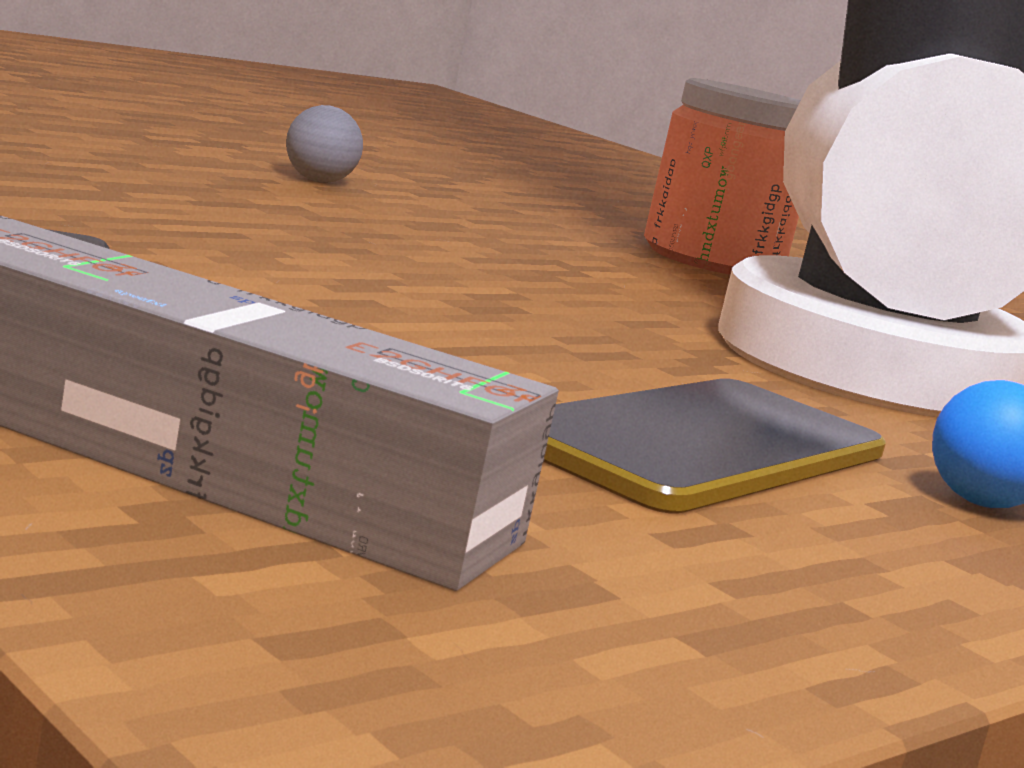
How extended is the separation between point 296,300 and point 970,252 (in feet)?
0.888

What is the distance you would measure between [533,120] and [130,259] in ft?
3.411

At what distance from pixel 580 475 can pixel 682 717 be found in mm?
148

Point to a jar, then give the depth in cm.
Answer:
(723, 178), 86.4 cm

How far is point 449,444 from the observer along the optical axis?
1.227 feet

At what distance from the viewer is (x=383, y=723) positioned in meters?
0.312

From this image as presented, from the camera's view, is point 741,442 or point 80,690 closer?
point 80,690

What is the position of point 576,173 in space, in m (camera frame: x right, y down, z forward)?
(0.047, -0.153, 1.162)

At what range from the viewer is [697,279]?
84.9cm

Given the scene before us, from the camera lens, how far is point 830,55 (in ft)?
12.126

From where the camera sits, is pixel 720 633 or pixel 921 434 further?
pixel 921 434

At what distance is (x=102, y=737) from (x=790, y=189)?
1.672 ft

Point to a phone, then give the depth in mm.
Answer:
(701,443), 517 mm

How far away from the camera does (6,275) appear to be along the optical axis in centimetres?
41.4

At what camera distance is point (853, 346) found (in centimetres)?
64.8

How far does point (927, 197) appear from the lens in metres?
0.639

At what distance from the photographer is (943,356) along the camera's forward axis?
0.644 m

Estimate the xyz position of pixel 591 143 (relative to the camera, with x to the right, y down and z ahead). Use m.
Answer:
(0.068, -0.207, 1.373)

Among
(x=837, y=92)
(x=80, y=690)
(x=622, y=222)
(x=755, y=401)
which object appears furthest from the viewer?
(x=622, y=222)
